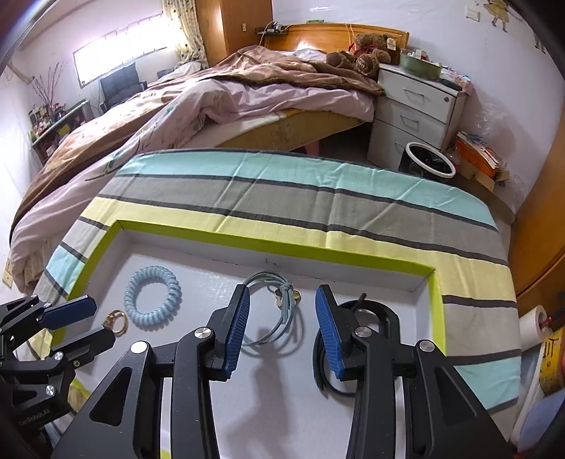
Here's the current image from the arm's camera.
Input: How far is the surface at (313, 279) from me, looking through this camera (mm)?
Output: 154
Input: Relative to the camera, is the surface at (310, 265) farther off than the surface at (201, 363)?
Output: Yes.
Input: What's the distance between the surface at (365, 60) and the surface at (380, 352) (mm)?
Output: 1135
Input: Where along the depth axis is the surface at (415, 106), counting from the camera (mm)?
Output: 704
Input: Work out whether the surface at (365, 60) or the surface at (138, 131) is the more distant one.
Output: surface at (365, 60)
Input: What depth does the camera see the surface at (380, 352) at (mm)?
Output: 64
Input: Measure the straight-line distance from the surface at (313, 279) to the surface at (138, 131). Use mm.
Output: 645
